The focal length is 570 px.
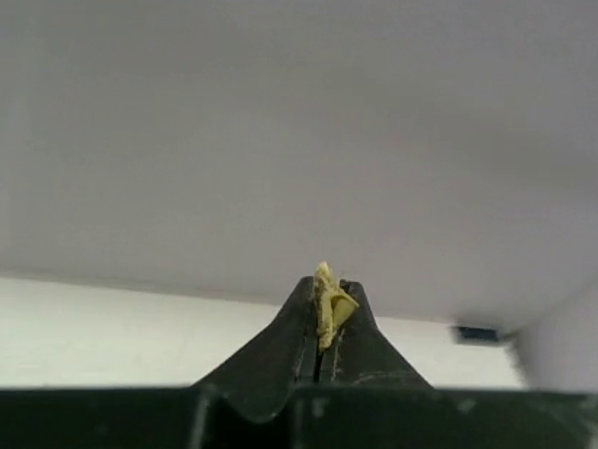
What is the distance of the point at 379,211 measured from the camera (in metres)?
0.644

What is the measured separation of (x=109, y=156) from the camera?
20.64 inches

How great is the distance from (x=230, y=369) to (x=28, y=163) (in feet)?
1.608

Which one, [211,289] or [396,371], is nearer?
[396,371]

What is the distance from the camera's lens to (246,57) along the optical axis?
45.8cm

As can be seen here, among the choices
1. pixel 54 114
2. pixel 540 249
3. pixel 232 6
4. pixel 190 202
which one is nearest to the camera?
pixel 232 6

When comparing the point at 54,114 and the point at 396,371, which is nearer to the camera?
the point at 396,371

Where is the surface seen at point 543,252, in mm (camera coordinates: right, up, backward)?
(344, -39, -772)

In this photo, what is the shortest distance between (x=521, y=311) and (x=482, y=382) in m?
0.150

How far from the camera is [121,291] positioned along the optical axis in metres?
0.678

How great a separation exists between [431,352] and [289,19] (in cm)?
56.8

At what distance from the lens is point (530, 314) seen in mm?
932

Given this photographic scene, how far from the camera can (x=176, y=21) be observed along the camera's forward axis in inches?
16.78

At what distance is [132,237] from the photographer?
0.620m

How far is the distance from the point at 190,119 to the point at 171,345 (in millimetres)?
283

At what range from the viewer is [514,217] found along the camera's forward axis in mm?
690

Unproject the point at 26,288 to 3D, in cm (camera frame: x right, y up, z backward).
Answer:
(-28.8, -6.8, -63.3)

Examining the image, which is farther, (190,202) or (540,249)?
(540,249)

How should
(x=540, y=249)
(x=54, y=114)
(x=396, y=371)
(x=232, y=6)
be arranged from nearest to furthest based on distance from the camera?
(x=396, y=371) → (x=232, y=6) → (x=54, y=114) → (x=540, y=249)

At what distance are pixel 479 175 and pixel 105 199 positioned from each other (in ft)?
1.279

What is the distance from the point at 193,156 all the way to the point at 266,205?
104 mm

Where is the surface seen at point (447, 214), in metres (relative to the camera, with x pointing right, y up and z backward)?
(0.178, 0.012, -0.667)

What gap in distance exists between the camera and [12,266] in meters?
0.631
